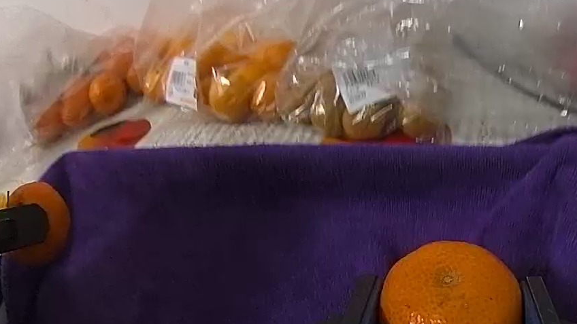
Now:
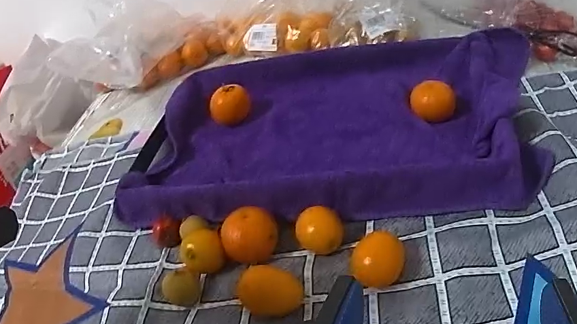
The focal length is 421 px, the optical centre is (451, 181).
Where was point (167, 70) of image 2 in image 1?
[71, 119]
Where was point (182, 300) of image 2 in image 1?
out of view
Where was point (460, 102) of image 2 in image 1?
out of view
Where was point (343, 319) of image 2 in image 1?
on the gripper
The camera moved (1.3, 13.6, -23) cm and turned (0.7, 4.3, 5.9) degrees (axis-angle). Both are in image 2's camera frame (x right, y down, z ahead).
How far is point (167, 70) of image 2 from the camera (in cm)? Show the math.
Same point in image 1: (71, 119)
Lens distortion: too large to triangulate
Depth by eye ≈ 47.0 cm
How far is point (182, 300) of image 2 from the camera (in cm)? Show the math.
Same point in image 1: out of view, so can't triangulate
Depth by eye ≈ 22.8 cm
